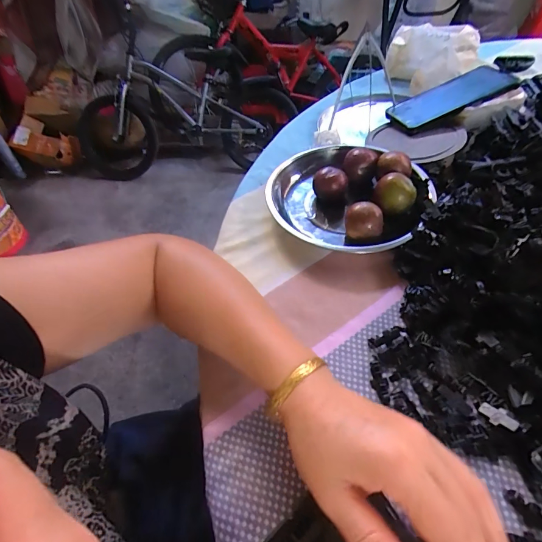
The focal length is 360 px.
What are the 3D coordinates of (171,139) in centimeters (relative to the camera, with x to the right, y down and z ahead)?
(-49.2, -65.2, 175.9)

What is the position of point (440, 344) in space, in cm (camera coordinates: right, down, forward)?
(14.5, 6.3, 30.4)

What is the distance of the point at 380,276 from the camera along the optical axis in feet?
1.21

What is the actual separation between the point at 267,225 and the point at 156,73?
1308 millimetres

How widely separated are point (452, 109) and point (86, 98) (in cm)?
151.8

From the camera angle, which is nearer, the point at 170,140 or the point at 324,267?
the point at 324,267

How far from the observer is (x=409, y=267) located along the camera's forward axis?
0.36 m

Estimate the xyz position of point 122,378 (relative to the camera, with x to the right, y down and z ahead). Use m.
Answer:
(-0.446, 0.323, 1.070)

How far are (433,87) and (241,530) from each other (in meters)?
0.64

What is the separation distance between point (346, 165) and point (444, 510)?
0.38 meters

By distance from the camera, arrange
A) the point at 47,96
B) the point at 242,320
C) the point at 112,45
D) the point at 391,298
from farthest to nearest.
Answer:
the point at 47,96 → the point at 112,45 → the point at 391,298 → the point at 242,320

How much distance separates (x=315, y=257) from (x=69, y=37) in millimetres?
1417

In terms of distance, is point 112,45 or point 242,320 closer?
point 242,320

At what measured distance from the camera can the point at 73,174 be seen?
1.58 meters

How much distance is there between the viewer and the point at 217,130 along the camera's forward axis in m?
1.67

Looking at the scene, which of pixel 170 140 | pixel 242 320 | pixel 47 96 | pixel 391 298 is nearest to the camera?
pixel 242 320

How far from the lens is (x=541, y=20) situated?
1.99m

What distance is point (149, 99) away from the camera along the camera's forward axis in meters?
1.45

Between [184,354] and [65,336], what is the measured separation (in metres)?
0.95

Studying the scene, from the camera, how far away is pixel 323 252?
38.8cm

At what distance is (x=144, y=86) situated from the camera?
1434 mm

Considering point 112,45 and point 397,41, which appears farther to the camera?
point 112,45

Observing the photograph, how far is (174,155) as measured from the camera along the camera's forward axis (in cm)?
187.1
